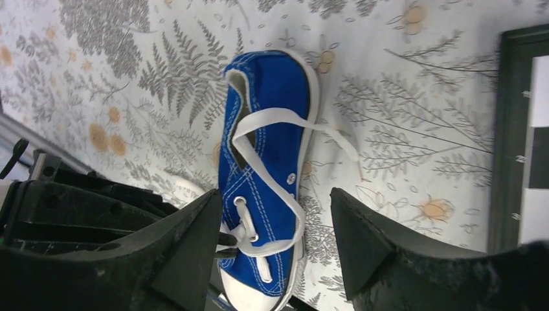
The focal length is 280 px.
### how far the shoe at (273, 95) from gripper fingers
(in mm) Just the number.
62

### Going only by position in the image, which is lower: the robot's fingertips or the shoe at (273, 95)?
the robot's fingertips

